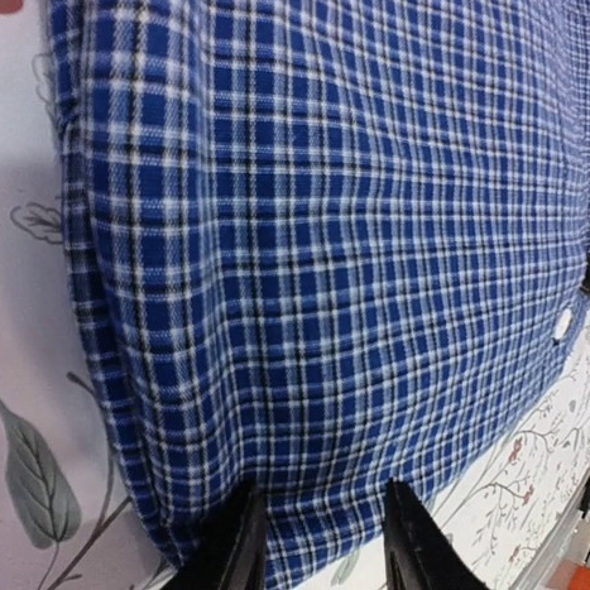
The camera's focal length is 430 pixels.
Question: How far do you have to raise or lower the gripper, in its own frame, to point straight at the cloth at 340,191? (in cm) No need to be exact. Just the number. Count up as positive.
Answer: 7

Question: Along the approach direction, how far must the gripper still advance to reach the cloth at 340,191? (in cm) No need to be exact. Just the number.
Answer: 2

